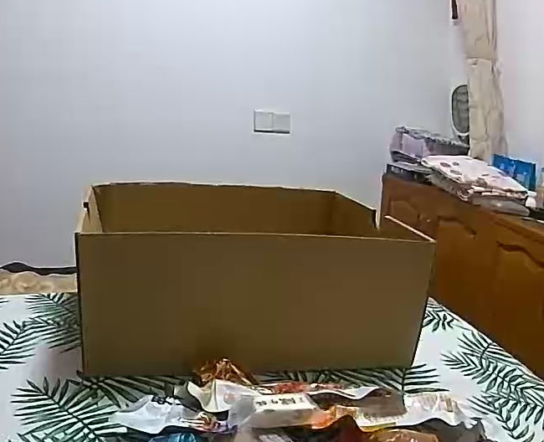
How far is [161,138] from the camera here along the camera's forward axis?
84.34 inches

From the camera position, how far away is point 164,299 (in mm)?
384

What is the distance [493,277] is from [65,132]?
1744mm

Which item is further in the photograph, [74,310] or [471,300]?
[471,300]

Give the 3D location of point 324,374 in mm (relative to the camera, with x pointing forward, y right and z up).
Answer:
(439, 49, -130)

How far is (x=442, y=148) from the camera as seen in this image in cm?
227.7

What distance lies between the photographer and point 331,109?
2.373 metres

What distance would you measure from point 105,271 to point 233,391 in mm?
129

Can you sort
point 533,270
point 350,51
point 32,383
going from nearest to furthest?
1. point 32,383
2. point 533,270
3. point 350,51

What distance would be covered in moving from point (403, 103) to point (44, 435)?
8.080 feet

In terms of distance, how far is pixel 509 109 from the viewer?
7.065 feet

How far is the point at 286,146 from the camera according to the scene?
234.1 centimetres

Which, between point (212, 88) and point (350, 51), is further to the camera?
point (350, 51)

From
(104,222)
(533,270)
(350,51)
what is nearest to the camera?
(104,222)

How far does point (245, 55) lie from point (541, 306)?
151.0 cm

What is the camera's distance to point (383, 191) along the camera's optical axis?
8.264 feet

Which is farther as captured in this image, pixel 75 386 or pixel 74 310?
pixel 74 310

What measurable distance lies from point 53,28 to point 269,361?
1925 millimetres

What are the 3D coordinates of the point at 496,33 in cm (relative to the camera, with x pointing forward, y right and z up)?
(212.9, 108.6, 90.8)

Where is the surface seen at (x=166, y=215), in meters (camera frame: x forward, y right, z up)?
(0.601, -0.123, 0.007)

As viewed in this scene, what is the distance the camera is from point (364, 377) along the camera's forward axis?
443 millimetres

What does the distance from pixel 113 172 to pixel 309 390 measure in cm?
190.2

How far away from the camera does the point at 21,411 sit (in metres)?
0.322
